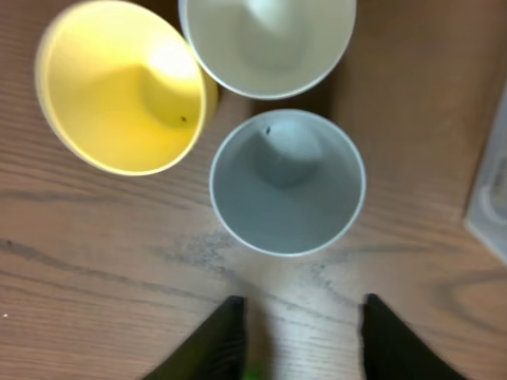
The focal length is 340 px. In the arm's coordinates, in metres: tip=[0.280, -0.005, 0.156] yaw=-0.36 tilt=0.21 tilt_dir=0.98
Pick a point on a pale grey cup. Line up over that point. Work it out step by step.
Pale grey cup: at (287, 182)
Spot straight below the gripper: (282, 180)
Error right in the picture ≈ 0.005 m
Error up in the picture ≈ -0.001 m
Picture right, in the arm's axes = (cos(yaw), sin(yaw)) = (cos(-0.36), sin(-0.36)) = (0.936, -0.352)
Picture up, in the arm's axes = (-sin(yaw), cos(yaw)) = (0.352, 0.936)
Move = error right · picture right + error up · picture up = 0.005 · (0.936, -0.352) + (-0.001) · (0.352, 0.936) = (0.004, -0.003) m
Goal = tip + move = (0.280, -0.005) + (0.004, -0.003) = (0.284, -0.008) m
Distance to move = √(0.004² + (-0.003)²) = 0.005 m
Lined up already (within 0.02 m)? 0.005 < 0.02, so yes
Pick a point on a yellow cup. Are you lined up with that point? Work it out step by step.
Yellow cup: at (118, 83)
Spot straight below the gripper: (282, 180)
Error right in the picture ≈ -0.102 m
Error up in the picture ≈ 0.066 m
Picture right, in the arm's axes = (cos(yaw), sin(yaw)) = (cos(-0.36), sin(-0.36)) = (0.936, -0.352)
Picture up, in the arm's axes = (-sin(yaw), cos(yaw)) = (0.352, 0.936)
Move = error right · picture right + error up · picture up = -0.102 · (0.936, -0.352) + 0.066 · (0.352, 0.936) = (-0.072, 0.098) m
Goal = tip + move = (0.280, -0.005) + (-0.072, 0.098) = (0.208, 0.093) m
Distance to move = √((-0.072)² + 0.098²) = 0.122 m
Lined up (within 0.02 m)? 0.122 ≥ 0.02, so no
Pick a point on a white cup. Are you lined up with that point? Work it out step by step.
White cup: at (266, 42)
Spot straight below the gripper: (282, 180)
Error right in the picture ≈ -0.011 m
Error up in the picture ≈ 0.095 m
Picture right, in the arm's axes = (cos(yaw), sin(yaw)) = (cos(-0.36), sin(-0.36)) = (0.936, -0.352)
Picture up, in the arm's axes = (-sin(yaw), cos(yaw)) = (0.352, 0.936)
Move = error right · picture right + error up · picture up = -0.011 · (0.936, -0.352) + 0.095 · (0.352, 0.936) = (0.023, 0.093) m
Goal = tip + move = (0.280, -0.005) + (0.023, 0.093) = (0.303, 0.088) m
Distance to move = √(0.023² + 0.093²) = 0.096 m
Lined up (within 0.02 m)? 0.096 ≥ 0.02, so no
